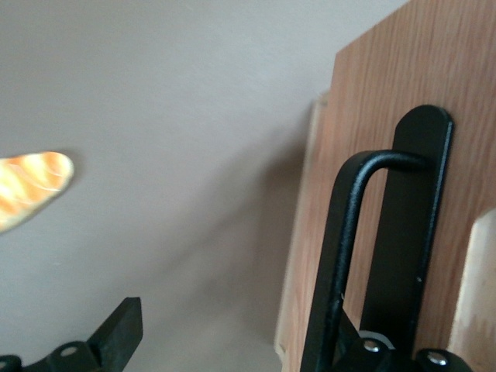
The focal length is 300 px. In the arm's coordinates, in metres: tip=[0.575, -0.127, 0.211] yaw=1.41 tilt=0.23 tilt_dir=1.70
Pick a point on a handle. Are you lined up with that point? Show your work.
Handle: at (341, 255)
Spot straight below the gripper: (202, 218)
Gap right in the image ~ 0.034 m
Gap up in the image ~ 0.033 m, after correcting for the viewing angle (in raw pixels, the point is below the landing spot)
Image right, in the arm's axes = (cos(yaw), sin(yaw)) = (cos(1.41), sin(1.41)) = (0.160, 0.987)
Image up, in the arm's axes = (-sin(yaw), cos(yaw)) = (-0.987, 0.160)
Move = gap right * image right + gap up * image up = 0.034 * (0.160, 0.987) + 0.033 * (-0.987, 0.160) = (-0.027, 0.039) m
New position = tip + move = (0.575, -0.127) + (-0.027, 0.039) = (0.548, -0.088) m
Length of the move = sqrt((-0.027)**2 + 0.039**2) = 0.047 m
Lined up (within 0.02 m)? 0.047 >= 0.02, so no
